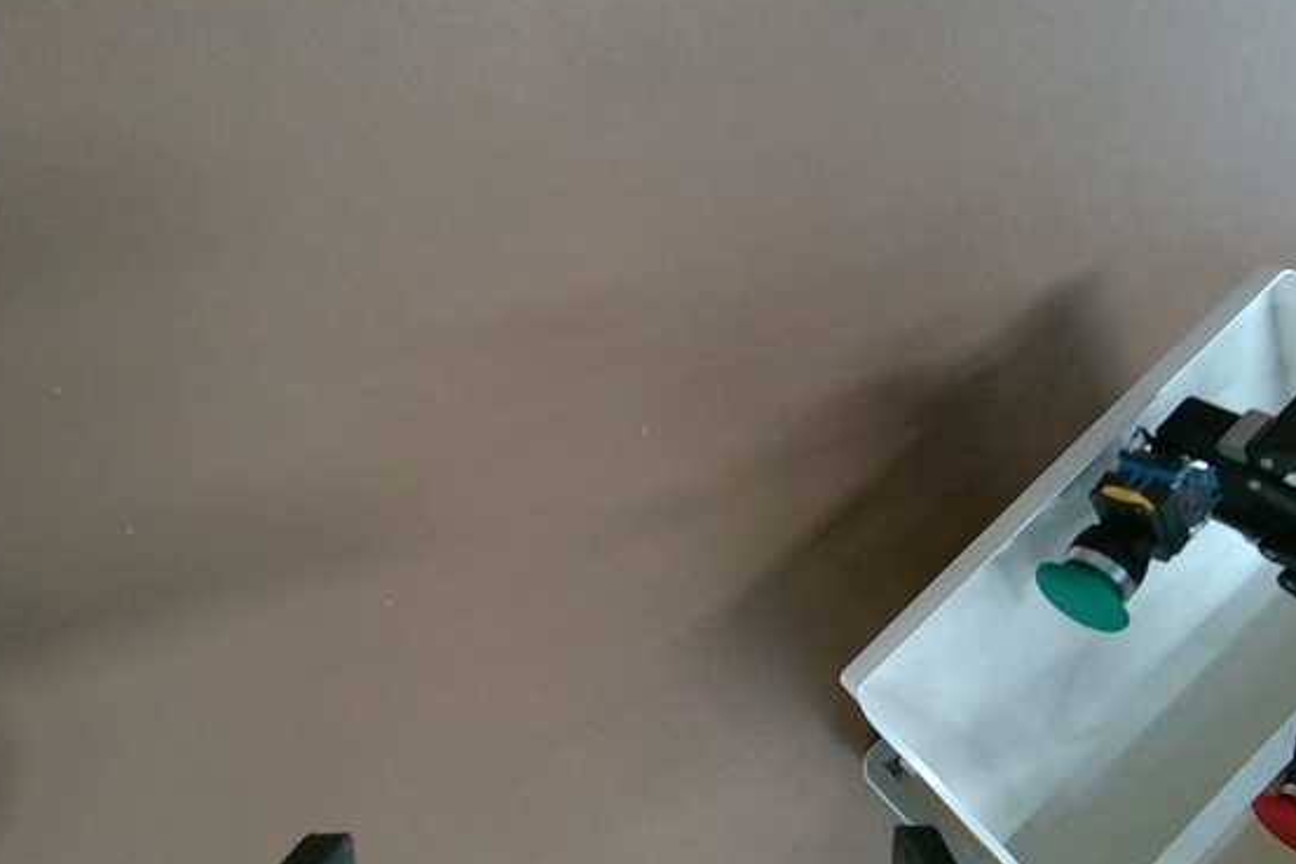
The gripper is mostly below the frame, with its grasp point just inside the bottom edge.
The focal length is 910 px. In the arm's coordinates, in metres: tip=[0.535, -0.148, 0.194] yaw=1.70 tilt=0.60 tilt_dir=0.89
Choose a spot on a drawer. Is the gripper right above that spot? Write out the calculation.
Drawer: at (1034, 743)
Spot straight below the gripper: (413, 440)
Gap right in the picture: about 0.258 m
Gap up in the picture: about -0.190 m
Picture right, in the arm's axes = (cos(yaw), sin(yaw)) = (cos(1.70), sin(1.70)) = (-0.129, 0.992)
Picture up, in the arm's axes = (-sin(yaw), cos(yaw)) = (-0.992, -0.129)
Move = gap right * picture right + gap up * picture up = 0.258 * (-0.129, 0.992) + (-0.190) * (-0.992, -0.129) = (0.155, 0.280) m
Target = tip + move = (0.535, -0.148) + (0.155, 0.280) = (0.690, 0.132) m
Length of the move = sqrt(0.155^2 + 0.280^2) = 0.320 m
Lined up (within 0.02 m)? 0.320 >= 0.02, so no
